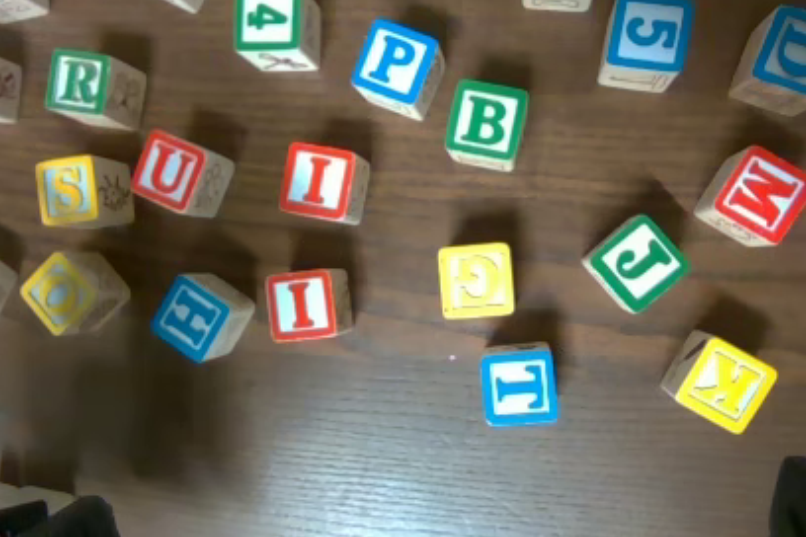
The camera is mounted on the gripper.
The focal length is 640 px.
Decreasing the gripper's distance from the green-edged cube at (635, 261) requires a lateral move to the right.
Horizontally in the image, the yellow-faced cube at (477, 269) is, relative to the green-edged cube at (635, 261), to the left.
